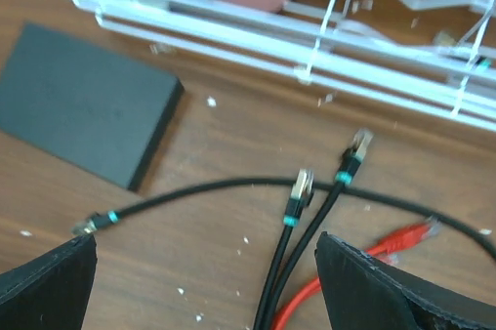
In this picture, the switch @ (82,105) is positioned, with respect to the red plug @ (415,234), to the left.
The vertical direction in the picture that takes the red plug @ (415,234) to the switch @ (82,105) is up.
